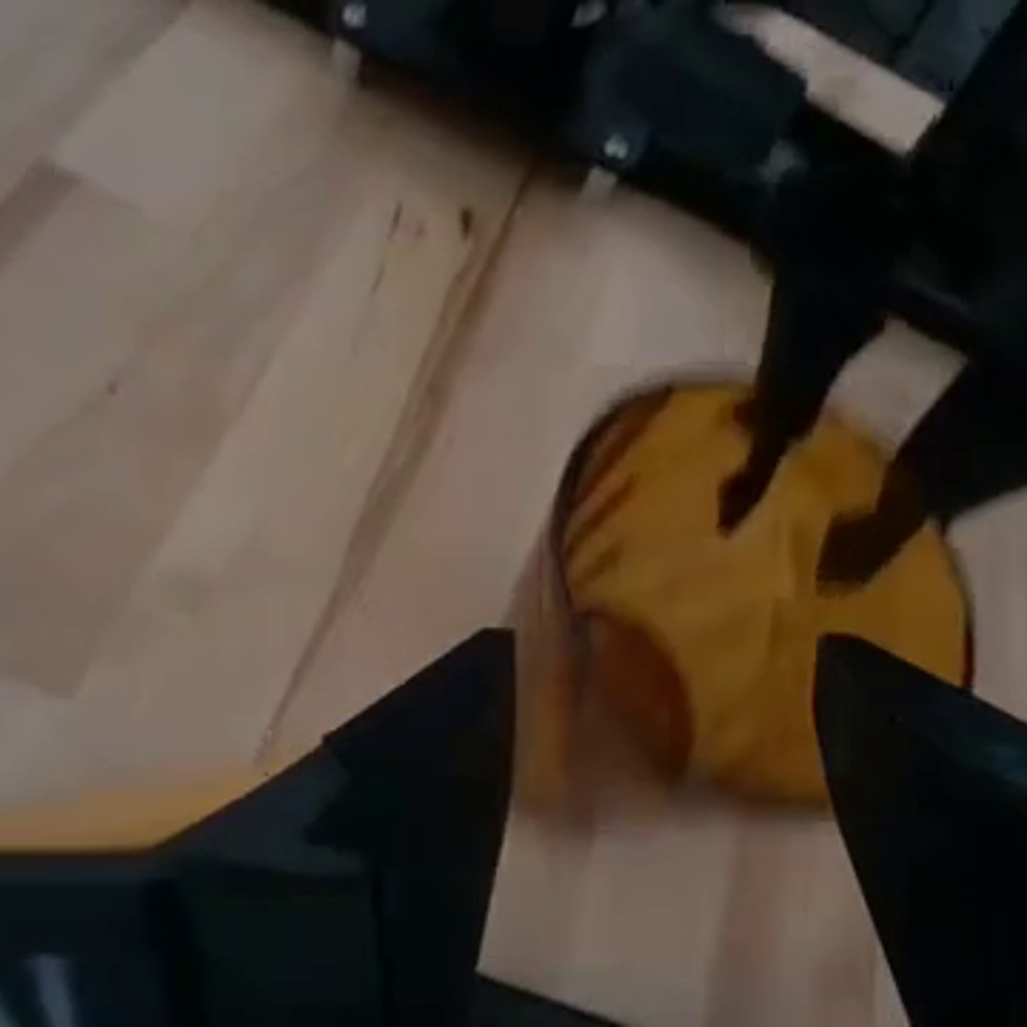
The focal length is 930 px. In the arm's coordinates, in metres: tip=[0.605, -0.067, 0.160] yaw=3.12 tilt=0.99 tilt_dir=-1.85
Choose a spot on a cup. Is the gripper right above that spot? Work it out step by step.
Cup: pixel (760, 614)
Where the gripper would land: (410, 920)
Error right in the picture ≈ 0.064 m
Error up in the picture ≈ 0.063 m
Picture right, in the arm's axes = (cos(yaw), sin(yaw)) = (cos(3.12), sin(3.12)) = (-1.000, 0.022)
Picture up, in the arm's axes = (-sin(yaw), cos(yaw)) = (-0.022, -1.000)
Move = error right · picture right + error up · picture up = 0.064 · (-1.000, 0.022) + 0.063 · (-0.022, -1.000) = (-0.065, -0.062) m
Target = tip + move = (0.605, -0.067) + (-0.065, -0.062) = (0.540, -0.129) m
Length of the move = √((-0.065)² + (-0.062)²) = 0.090 m
Lined up (within 0.02 m)? 0.090 ≥ 0.02, so no
